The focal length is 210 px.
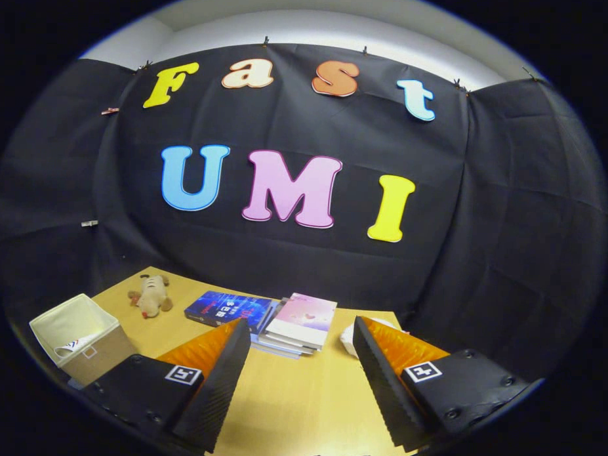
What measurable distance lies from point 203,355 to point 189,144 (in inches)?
38.30

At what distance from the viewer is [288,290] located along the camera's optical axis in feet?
2.957

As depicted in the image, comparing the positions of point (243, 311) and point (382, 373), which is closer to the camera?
point (382, 373)

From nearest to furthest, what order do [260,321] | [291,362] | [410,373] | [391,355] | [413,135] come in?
[410,373]
[391,355]
[291,362]
[260,321]
[413,135]

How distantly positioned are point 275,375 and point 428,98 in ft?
4.341

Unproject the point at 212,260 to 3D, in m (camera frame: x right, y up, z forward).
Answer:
(-0.410, -0.165, 0.890)

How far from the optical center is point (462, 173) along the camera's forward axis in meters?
0.775

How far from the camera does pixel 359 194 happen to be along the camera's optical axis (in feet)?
2.684

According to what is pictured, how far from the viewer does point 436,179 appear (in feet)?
2.594

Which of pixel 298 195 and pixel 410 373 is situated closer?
pixel 410 373

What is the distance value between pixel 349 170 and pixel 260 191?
363 mm

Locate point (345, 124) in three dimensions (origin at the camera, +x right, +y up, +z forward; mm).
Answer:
(164, 475, 761)

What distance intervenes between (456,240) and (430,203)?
225mm

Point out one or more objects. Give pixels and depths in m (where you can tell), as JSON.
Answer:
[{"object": "wooden table", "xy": [298, 398]}, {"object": "plush toy", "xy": [151, 295], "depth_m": 0.573}, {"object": "storage box", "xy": [79, 336]}]

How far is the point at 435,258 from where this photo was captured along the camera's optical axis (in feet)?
2.844

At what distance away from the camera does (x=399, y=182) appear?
0.799 metres

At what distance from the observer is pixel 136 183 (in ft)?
2.721

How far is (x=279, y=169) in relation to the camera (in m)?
0.803
